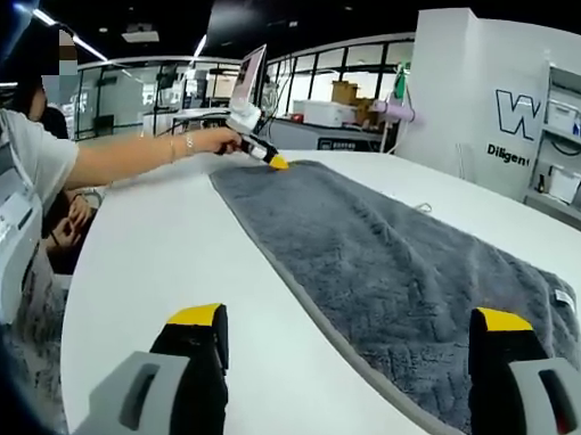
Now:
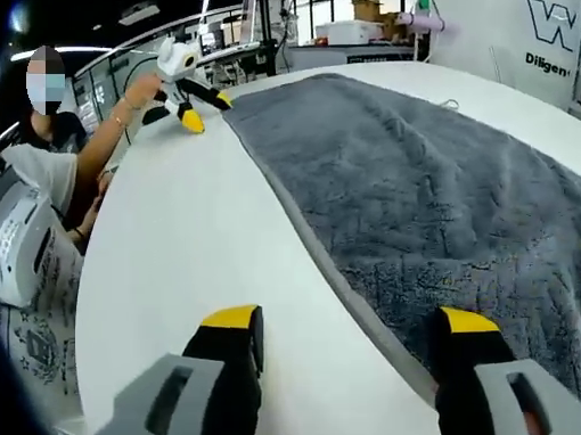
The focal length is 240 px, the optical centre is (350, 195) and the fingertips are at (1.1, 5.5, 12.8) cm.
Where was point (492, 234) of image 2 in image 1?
[466, 322]
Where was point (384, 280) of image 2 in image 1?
[397, 358]
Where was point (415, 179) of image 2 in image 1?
[404, 281]
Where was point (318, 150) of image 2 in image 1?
[318, 247]
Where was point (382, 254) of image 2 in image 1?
[389, 341]
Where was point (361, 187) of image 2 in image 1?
[362, 286]
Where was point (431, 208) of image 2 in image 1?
[420, 306]
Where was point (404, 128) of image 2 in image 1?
[391, 234]
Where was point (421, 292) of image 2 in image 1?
[425, 364]
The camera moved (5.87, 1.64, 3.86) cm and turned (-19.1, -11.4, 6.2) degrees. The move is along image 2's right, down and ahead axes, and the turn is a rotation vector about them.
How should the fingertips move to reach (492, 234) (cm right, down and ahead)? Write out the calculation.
Match in image 1: (466, 322)
Lens distortion: too large to triangulate
Depth by eye ≈ 15.6 cm
Right of the camera ≈ 10.7 cm
Down from the camera ≈ 2.9 cm
From the fingertips = (right, down, depth) - fingertips = (10.7, 2.9, 15.6) - (1.1, 5.5, 12.8) = (9.6, -2.6, 2.8) cm
Between the fingers? no
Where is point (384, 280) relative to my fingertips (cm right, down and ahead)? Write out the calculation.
Match in image 1: (397, 358)
Lens distortion: too large to triangulate
Depth by eye ≈ 13.6 cm
Right of the camera ≈ 2.0 cm
Down from the camera ≈ 5.1 cm
From the fingertips = (right, down, depth) - fingertips = (2.0, 5.1, 13.6) - (1.1, 5.5, 12.8) = (0.9, -0.4, 0.8) cm
Between the fingers? maybe
